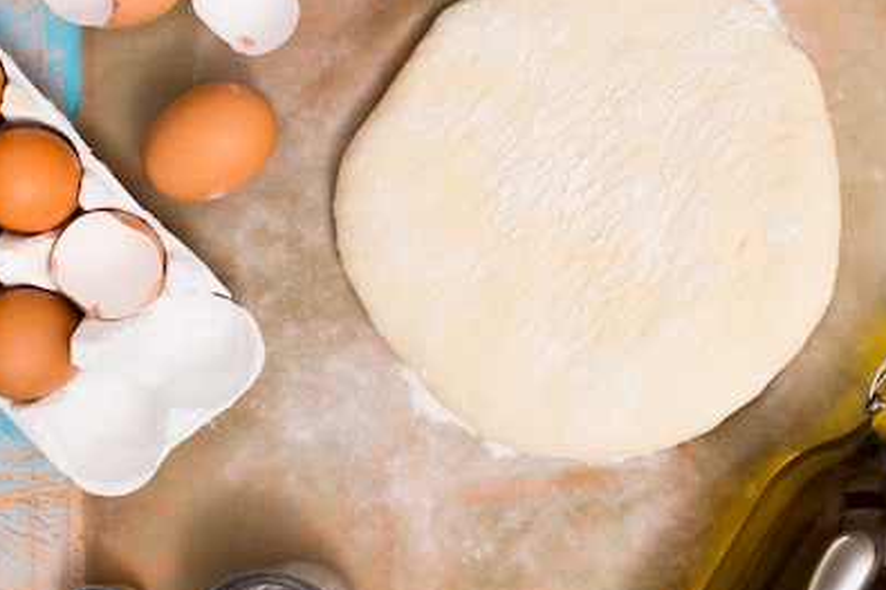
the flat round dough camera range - 75.9 centimetres
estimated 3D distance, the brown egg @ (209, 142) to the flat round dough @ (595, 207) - 16.0 centimetres
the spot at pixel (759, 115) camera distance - 76.5 centimetres
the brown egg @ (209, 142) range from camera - 72.4 centimetres
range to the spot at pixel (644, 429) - 75.7 centimetres
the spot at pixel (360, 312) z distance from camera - 77.4 centimetres
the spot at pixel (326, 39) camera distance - 77.7 centimetres
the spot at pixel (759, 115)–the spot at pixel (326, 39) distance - 18.8 centimetres
